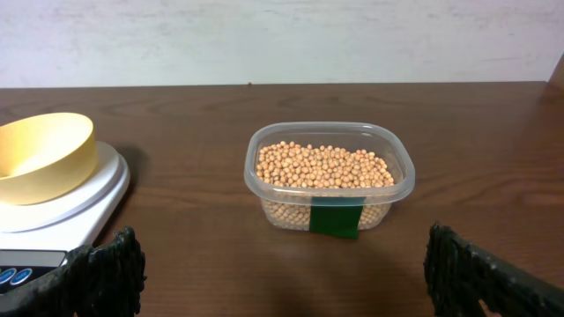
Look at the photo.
Query: Should the operator aim the camera further right or left to push the scale at (x=46, y=228) out of the frame sooner?
Result: right
Query: If the robot shifts sideways to the camera's left, does it go toward or away from the scale at (x=46, y=228)?
Result: toward
